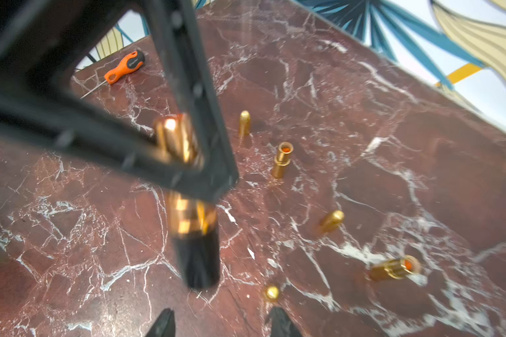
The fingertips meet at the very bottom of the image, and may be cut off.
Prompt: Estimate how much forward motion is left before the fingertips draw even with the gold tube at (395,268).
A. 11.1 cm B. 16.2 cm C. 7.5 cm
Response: A.

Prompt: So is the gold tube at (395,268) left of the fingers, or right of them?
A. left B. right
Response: B.

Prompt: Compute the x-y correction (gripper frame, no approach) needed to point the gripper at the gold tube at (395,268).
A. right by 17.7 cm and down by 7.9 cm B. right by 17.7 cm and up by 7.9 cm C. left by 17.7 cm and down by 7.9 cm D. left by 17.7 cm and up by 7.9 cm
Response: A.

